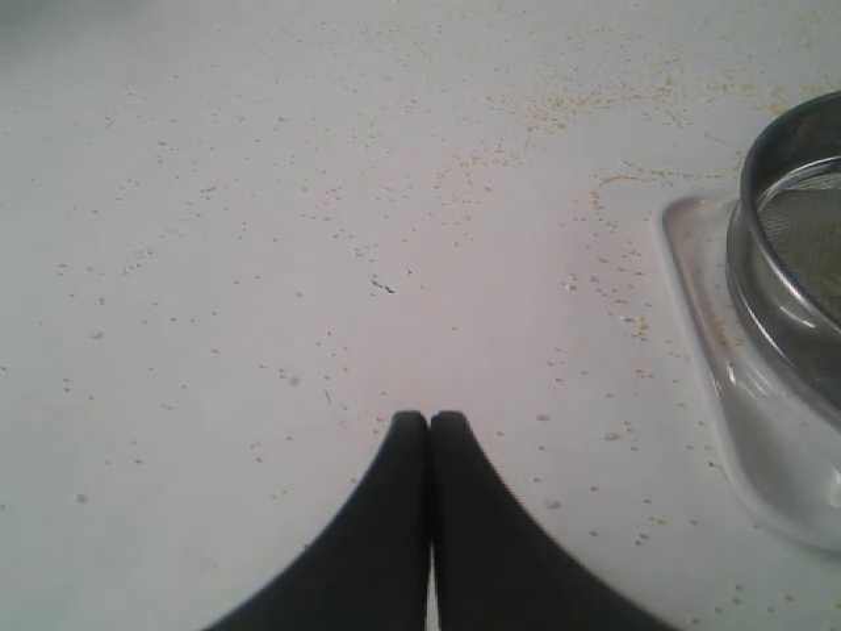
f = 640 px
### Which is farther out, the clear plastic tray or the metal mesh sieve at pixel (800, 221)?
the metal mesh sieve

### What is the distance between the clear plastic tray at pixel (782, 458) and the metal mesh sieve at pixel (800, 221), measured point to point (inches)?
approx. 5.6 inches

